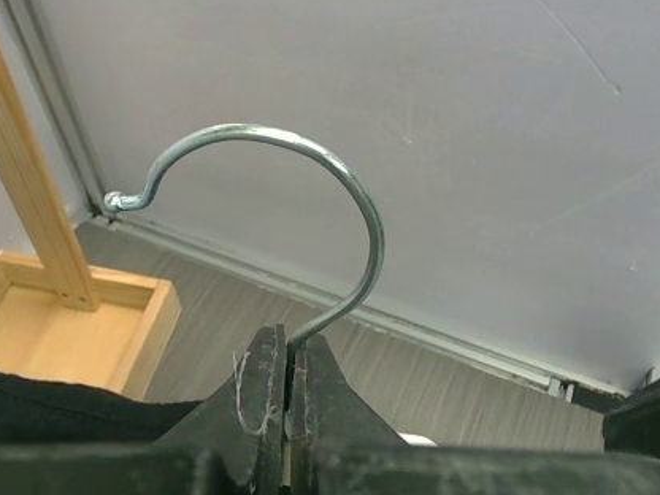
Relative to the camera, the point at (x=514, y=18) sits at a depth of 46.7cm.
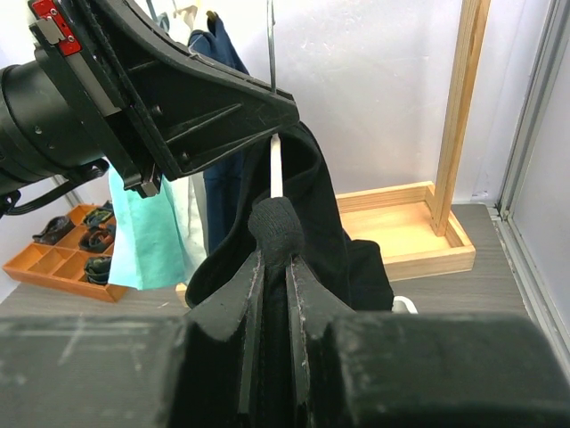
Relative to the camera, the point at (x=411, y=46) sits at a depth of 65.3cm.
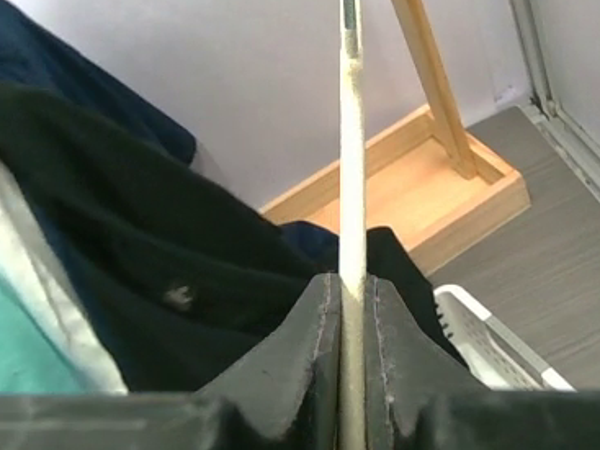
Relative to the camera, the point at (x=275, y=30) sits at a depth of 83.6cm.
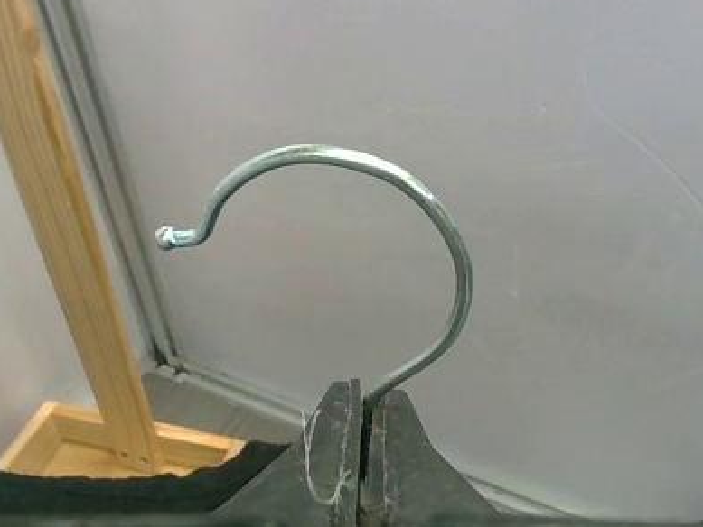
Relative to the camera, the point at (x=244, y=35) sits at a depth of 59.3cm.
